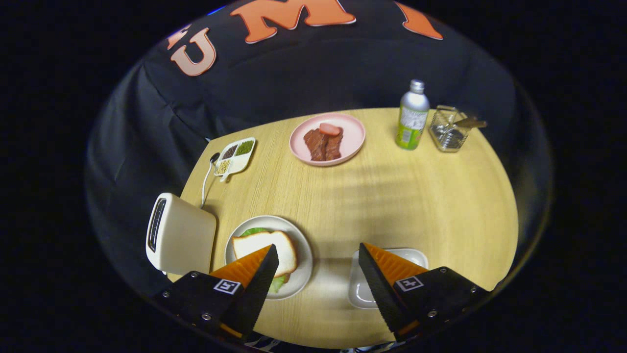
farther from camera (the small divided dish at (236, 156) vs the round wooden table at (416, 206)) = the small divided dish
the grey plate at (301, 245) camera distance = 283 mm
point (248, 153) depth = 487 mm
the bottle at (412, 115) depth = 260 mm
nearer the camera, point (187, 155) or the white tray at (416, 255) = the white tray at (416, 255)
